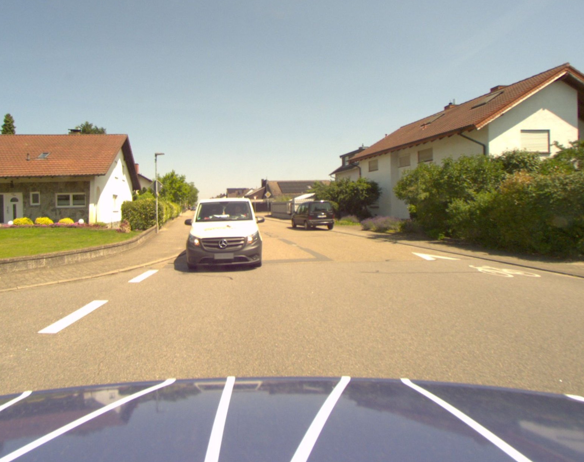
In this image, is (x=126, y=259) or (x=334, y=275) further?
(x=126, y=259)

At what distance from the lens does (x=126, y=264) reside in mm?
9636

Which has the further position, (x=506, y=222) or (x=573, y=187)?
(x=506, y=222)

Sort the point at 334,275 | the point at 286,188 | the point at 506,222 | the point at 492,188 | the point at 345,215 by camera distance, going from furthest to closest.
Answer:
the point at 286,188, the point at 345,215, the point at 492,188, the point at 506,222, the point at 334,275

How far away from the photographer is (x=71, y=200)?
20464 mm

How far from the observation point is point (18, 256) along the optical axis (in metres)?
10.5

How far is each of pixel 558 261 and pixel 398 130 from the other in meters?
24.1

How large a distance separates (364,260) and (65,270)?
8.47m

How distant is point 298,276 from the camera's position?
815cm

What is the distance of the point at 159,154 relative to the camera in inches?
721

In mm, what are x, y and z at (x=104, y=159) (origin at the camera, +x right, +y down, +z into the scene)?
(-12979, -4865, 21119)

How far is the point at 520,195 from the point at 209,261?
9572 mm

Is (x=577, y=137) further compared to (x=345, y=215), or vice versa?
(x=345, y=215)

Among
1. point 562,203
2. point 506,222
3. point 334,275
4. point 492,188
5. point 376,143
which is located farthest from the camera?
point 376,143

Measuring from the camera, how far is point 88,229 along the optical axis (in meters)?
18.1

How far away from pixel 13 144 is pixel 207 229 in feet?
78.2

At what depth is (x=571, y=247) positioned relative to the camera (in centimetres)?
1019

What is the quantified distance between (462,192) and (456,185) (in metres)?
0.43

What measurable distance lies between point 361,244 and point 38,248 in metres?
13.2

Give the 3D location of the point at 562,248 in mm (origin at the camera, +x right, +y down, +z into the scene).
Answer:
(6903, 408, 10467)

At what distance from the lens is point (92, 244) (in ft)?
45.4

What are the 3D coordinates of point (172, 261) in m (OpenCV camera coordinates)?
(-3.89, 0.96, 10.36)

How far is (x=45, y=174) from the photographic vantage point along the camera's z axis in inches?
715
